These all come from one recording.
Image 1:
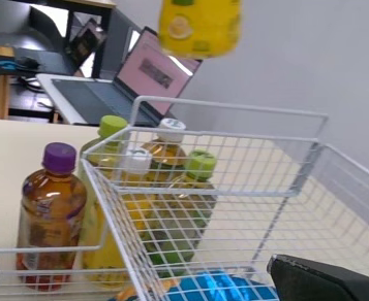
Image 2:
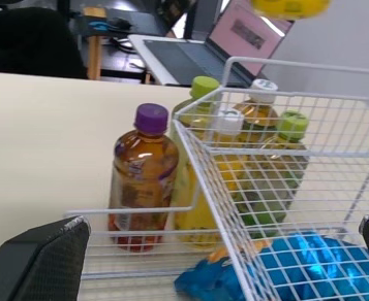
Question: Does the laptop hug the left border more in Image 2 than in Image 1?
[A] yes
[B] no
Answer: [B] no

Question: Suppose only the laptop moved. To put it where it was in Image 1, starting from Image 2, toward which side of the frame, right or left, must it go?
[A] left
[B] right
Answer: [A] left

